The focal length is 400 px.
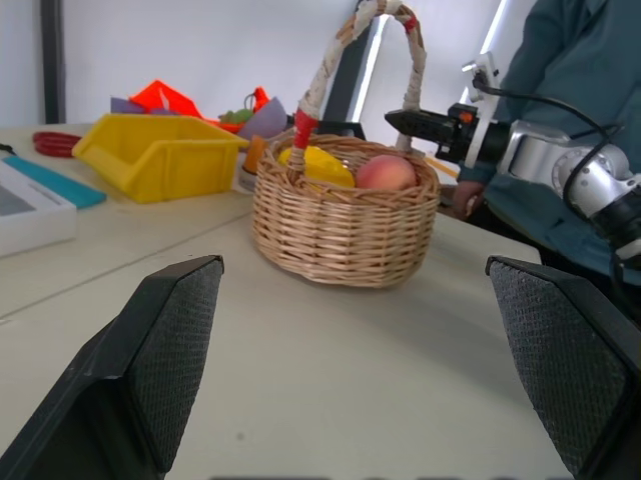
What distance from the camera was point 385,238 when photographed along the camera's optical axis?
0.366 metres

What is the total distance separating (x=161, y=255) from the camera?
14.79 inches

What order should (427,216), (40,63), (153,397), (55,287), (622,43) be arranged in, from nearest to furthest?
1. (153,397)
2. (55,287)
3. (427,216)
4. (622,43)
5. (40,63)

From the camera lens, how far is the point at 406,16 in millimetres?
354

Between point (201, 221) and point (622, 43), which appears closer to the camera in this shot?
point (201, 221)

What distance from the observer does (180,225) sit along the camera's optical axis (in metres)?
0.442

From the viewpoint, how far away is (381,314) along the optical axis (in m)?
0.370

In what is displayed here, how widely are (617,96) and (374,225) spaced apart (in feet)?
2.053

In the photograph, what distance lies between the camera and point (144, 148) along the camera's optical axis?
1.753 feet

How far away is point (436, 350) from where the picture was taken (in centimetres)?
33.9

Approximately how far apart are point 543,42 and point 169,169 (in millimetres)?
749

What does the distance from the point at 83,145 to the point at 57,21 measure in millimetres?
538

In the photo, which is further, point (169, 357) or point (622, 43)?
point (622, 43)

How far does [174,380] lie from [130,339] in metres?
0.014

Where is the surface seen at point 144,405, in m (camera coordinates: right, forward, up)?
(-0.028, 0.062, -0.026)

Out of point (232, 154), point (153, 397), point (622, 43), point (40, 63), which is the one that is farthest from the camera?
point (40, 63)

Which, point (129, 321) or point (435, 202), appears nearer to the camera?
point (129, 321)

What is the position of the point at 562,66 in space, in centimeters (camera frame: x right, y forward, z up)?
(45.3, 73.6, 33.3)

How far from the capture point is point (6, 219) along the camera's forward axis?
1.028 feet

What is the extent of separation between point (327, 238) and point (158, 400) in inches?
11.77

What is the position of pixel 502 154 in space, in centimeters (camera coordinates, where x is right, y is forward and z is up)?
(19.4, 42.4, 9.5)

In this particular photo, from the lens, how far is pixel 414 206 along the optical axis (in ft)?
1.214

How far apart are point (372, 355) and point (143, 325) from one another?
270 millimetres
